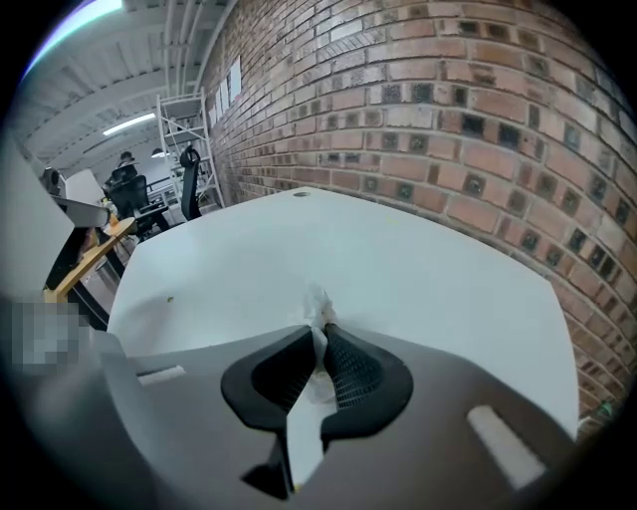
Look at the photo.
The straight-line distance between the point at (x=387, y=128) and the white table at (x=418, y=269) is 34.6 cm.
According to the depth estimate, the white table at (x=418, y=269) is 17.8 cm from the camera.
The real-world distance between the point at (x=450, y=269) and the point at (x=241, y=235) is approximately 34.8 cm.
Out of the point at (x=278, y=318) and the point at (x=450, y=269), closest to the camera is the point at (x=278, y=318).
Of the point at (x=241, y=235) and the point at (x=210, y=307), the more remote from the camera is the point at (x=241, y=235).
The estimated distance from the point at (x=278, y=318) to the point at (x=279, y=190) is 75.6 cm.
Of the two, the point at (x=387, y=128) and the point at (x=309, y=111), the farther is the point at (x=309, y=111).
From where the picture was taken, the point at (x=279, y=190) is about 75.6 cm away.
